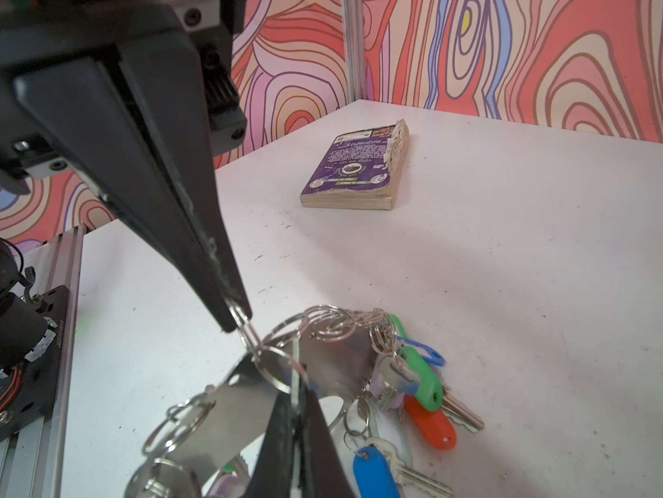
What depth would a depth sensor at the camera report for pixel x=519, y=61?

500 millimetres

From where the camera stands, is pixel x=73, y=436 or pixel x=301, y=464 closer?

Pixel x=301, y=464

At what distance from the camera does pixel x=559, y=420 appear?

200 millimetres

